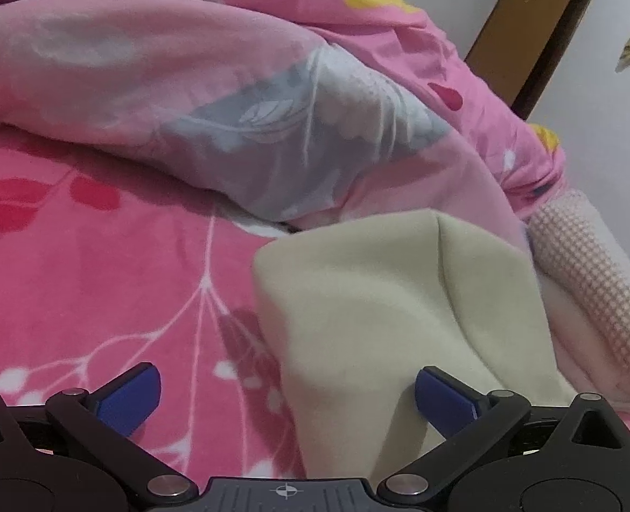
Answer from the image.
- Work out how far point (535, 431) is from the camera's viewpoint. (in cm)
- Point (535, 431) sits about 7.9 cm away.
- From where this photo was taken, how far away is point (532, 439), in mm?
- It's roughly 80 mm from the lens.
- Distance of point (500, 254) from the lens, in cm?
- Around 18.6 cm.
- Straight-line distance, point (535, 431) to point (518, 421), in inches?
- Somewhere around 0.3 in.
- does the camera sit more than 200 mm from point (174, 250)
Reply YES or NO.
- YES
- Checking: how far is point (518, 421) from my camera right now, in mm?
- I'd say 77 mm.
